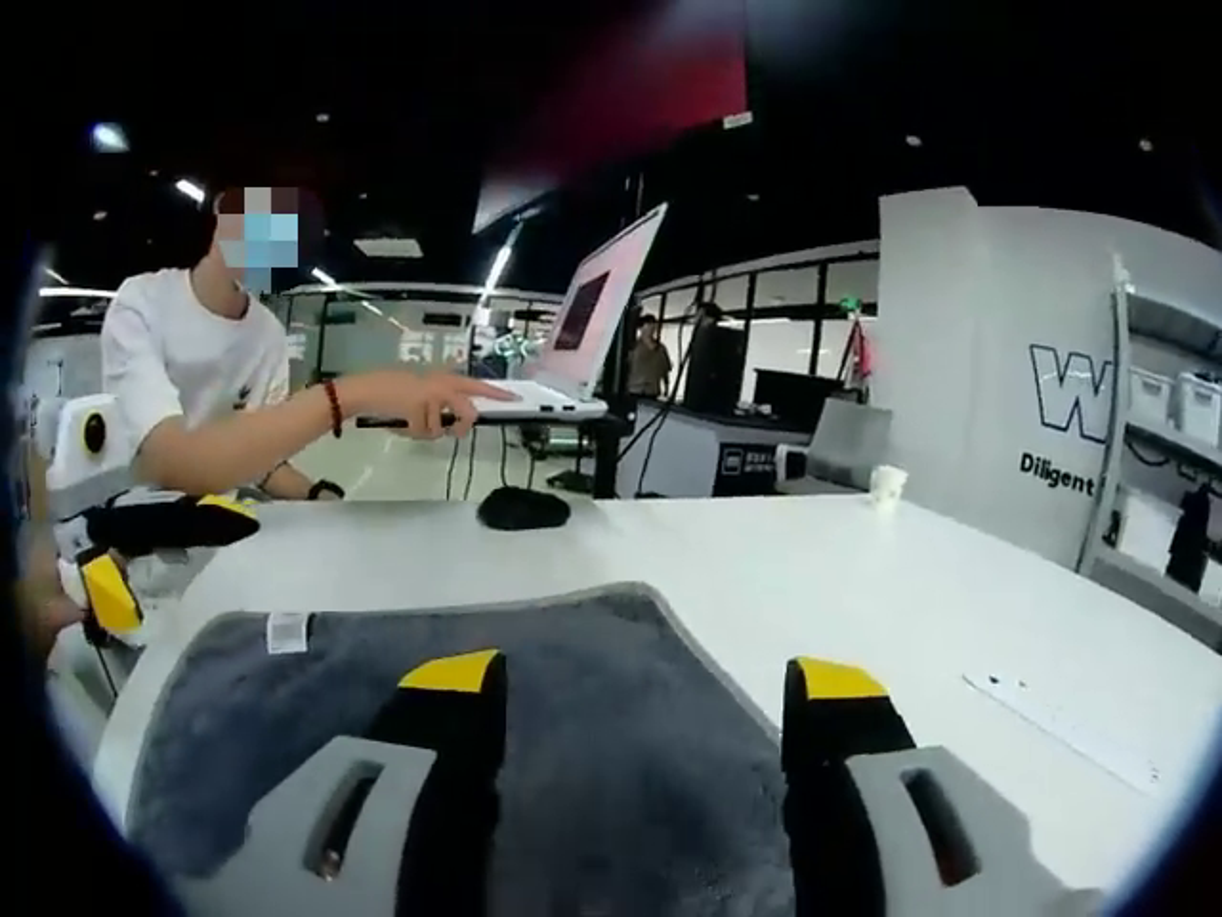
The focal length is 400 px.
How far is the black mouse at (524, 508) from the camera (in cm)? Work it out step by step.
True size ≈ 10.2 cm
Opposite edges: (478, 508), (569, 508)
Size in pixels = 569 - 478 = 91 px
Depth = focal length × true size / size in pixels = 400 × 10.2 / 91 = 44.8 cm
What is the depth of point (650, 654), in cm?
23.2
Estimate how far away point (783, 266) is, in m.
3.681
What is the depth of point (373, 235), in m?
3.669
